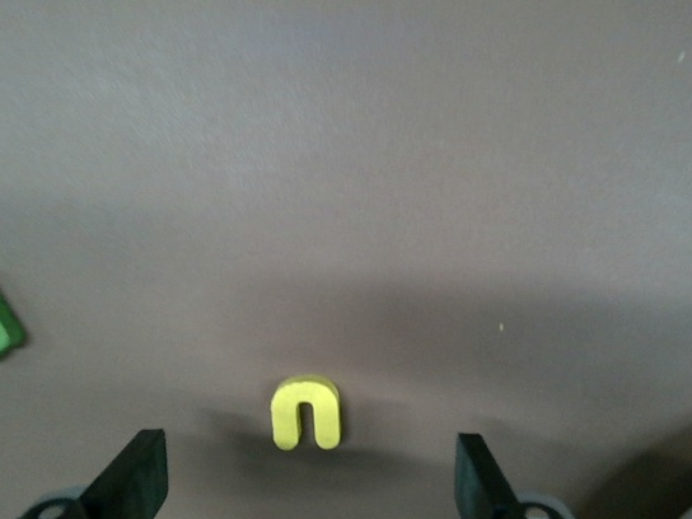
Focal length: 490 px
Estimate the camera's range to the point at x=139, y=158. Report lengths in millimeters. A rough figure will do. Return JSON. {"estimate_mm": 171}
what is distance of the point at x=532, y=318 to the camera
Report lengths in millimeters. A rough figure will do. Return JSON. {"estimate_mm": 169}
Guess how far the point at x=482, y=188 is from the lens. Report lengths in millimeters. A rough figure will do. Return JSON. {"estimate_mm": 166}
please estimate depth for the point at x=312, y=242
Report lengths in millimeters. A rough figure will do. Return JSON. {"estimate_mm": 170}
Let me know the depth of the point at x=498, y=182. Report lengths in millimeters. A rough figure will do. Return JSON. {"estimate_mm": 166}
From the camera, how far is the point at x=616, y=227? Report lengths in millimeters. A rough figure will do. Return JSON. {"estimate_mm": 165}
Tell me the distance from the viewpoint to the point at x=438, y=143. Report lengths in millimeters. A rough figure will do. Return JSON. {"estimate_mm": 166}
